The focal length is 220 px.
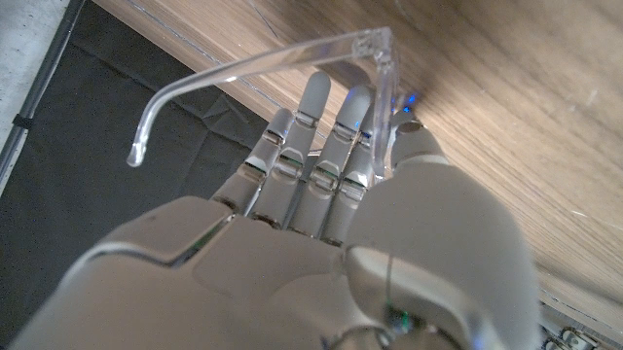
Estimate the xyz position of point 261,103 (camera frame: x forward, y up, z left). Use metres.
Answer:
(0.392, 0.133, 0.098)

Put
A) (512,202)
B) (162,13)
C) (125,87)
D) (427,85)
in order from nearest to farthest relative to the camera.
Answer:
(427,85) < (512,202) < (162,13) < (125,87)

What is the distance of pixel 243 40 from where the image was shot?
0.185 m

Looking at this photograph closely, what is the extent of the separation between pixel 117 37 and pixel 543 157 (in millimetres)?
790

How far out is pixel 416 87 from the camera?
111 mm

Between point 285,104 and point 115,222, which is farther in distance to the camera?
point 115,222

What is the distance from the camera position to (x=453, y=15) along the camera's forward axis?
70 millimetres

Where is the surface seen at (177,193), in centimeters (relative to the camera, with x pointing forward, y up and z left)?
(57.0, -2.8, 36.3)

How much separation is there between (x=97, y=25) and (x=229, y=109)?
34.4 cm

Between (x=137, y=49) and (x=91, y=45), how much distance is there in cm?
10.4

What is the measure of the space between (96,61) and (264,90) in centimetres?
53.8

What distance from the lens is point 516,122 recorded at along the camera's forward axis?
94 millimetres

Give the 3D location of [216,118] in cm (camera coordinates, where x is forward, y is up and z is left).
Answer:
(56.5, 15.6, 25.8)

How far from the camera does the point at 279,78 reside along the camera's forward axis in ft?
0.716

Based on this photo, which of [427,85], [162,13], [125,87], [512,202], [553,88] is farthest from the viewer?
[125,87]

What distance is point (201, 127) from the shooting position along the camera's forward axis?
22.19 inches

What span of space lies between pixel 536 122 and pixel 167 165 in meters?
0.671

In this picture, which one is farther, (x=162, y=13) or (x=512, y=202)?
(x=162, y=13)

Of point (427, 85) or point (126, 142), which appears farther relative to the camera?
point (126, 142)

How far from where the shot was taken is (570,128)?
8.2cm

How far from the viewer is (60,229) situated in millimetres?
553

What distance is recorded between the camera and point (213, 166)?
0.574 meters

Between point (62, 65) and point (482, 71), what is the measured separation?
83.0cm
